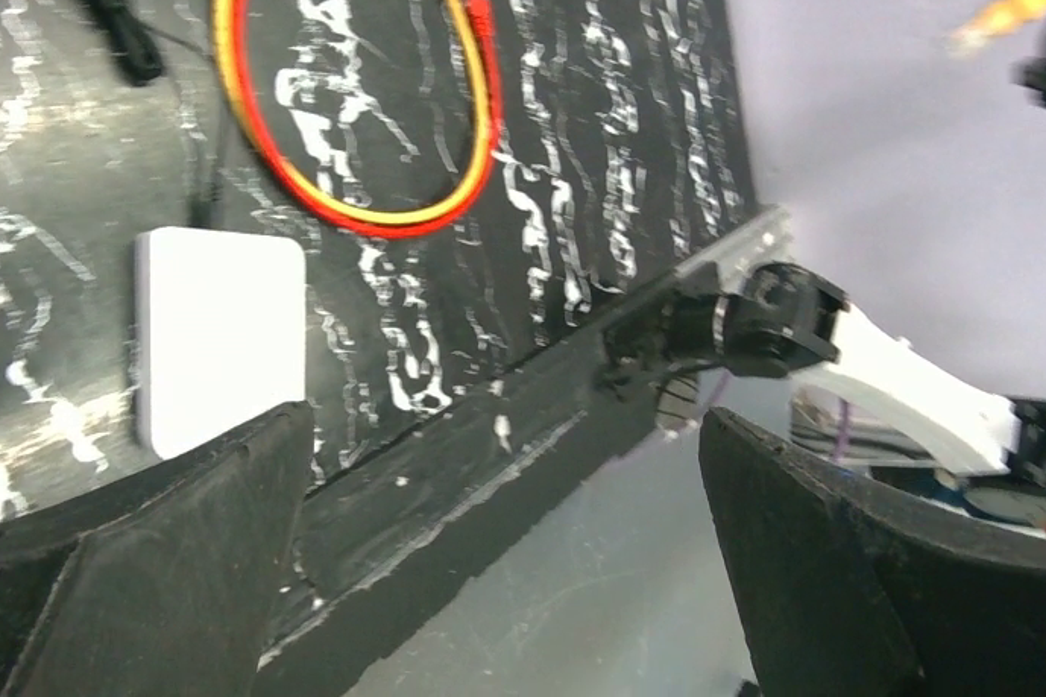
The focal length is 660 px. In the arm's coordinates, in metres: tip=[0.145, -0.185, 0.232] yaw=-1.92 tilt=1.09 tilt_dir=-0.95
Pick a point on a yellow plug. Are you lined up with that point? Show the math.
Yellow plug: pixel (1019, 2)
Where the gripper would land if lowered straight down: (173, 361)
Gap right in the picture ≈ 0.186 m
Gap up in the picture ≈ 0.133 m
Picture right, in the arm's axes = (cos(yaw), sin(yaw)) = (cos(-1.92), sin(-1.92)) = (-0.342, -0.940)
Picture up, in the arm's axes = (-sin(yaw), cos(yaw)) = (0.940, -0.342)
Move = gap right × picture right + gap up × picture up = 0.186 × (-0.342, -0.940) + 0.133 × (0.940, -0.342) = (0.061, -0.220) m
Target = tip + move = (0.145, -0.185) + (0.061, -0.220) = (0.206, -0.405) m
Distance to move = √(0.061² + (-0.220)²) = 0.228 m
Lined up (within 0.02 m)? 0.228 ≥ 0.02, so no
